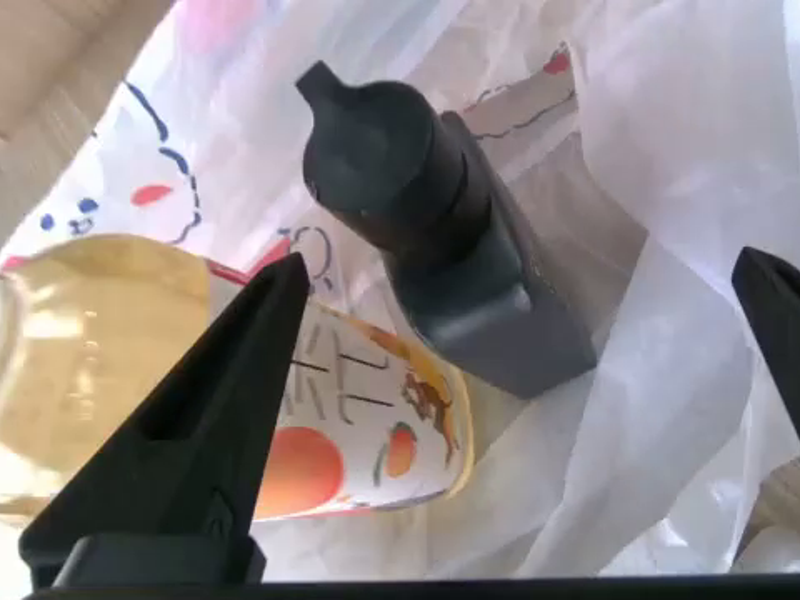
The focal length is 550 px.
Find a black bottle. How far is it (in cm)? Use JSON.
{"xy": [404, 180], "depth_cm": 10.2}
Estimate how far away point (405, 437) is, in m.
0.160
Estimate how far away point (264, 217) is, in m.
0.173
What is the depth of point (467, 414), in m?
0.207
